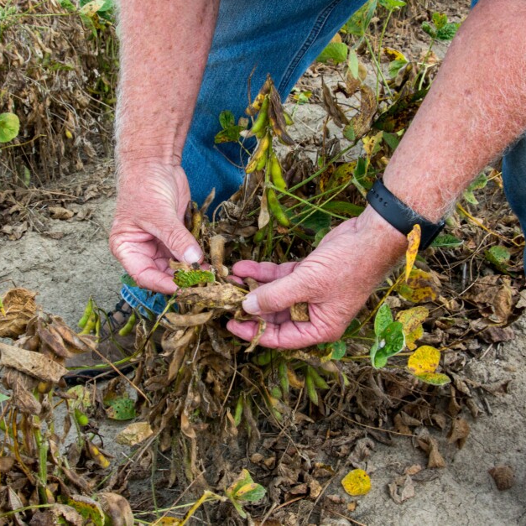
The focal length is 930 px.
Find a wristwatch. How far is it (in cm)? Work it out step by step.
Position in the image: (402, 214)
Opposite edges: (368, 191), (434, 237)
Span in pixels = sqrt((434 - 368)^2 + (237 - 191)^2) = 80 px
Actual span ≈ 7.0 cm
Depth = focal length * actual span / span in pixels = 930 * 7.0 / 80 = 81.4 cm
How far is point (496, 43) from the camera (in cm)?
77.0
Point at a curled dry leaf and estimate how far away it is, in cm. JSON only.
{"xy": [27, 361], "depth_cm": 68.0}
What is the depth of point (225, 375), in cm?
86.7
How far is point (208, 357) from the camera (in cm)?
85.1
